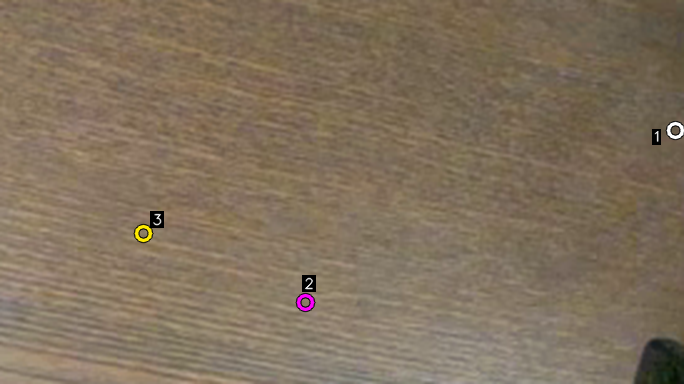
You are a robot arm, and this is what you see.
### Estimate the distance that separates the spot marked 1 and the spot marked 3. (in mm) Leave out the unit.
165

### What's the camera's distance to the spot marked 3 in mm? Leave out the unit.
240

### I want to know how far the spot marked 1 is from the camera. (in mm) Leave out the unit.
262

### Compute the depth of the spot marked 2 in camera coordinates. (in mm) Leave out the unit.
249

